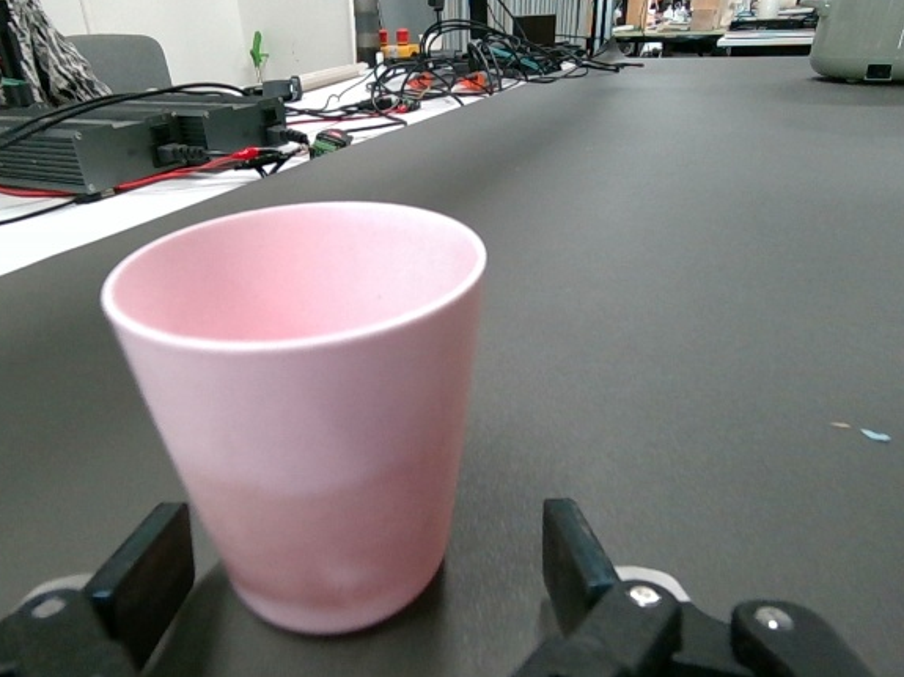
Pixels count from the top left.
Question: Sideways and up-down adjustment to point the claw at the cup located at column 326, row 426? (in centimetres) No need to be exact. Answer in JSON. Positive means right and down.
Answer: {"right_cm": 0, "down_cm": -5}

